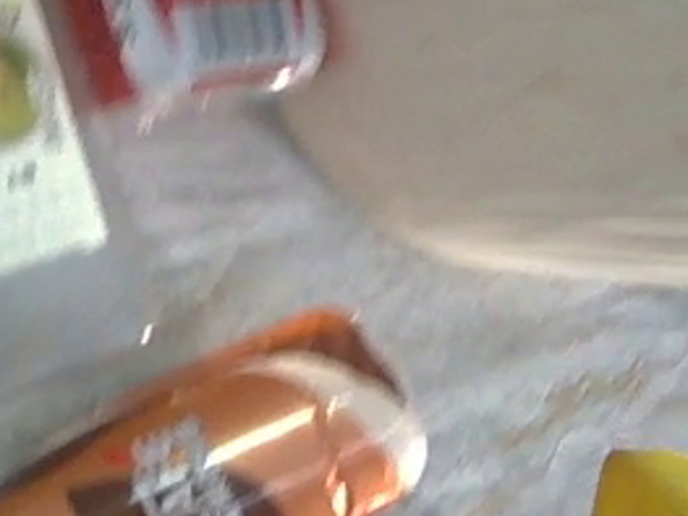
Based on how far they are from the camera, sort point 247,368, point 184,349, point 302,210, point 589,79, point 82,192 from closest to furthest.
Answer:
point 589,79 < point 82,192 < point 247,368 < point 184,349 < point 302,210

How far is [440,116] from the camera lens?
0.883 feet

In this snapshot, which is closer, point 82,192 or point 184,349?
point 82,192

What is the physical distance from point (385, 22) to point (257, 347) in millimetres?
95

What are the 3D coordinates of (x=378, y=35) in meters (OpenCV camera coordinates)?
(0.009, -0.058, 0.269)

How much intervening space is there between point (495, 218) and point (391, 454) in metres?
0.070

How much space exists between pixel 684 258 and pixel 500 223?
5.6 centimetres

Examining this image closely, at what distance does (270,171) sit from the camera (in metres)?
0.335

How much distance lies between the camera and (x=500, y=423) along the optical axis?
0.386 meters

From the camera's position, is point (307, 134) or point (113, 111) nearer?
point (113, 111)

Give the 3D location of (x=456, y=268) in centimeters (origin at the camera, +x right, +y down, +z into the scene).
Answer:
(3.9, 0.3, 37.6)

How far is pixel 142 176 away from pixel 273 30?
75 millimetres

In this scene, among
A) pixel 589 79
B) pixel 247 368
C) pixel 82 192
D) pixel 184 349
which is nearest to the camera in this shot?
pixel 589 79

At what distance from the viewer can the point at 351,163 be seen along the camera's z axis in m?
0.323

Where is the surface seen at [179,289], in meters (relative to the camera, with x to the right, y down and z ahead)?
(-0.051, 0.010, 0.317)

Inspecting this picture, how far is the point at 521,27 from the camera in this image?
22.6 centimetres

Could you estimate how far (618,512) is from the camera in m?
0.097

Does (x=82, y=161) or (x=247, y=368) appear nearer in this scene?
(x=82, y=161)

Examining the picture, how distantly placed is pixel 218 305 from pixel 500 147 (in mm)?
109

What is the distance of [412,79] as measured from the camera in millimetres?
269

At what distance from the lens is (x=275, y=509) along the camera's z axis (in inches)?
10.47

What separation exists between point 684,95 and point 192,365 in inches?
5.85

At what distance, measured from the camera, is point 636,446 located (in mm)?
422
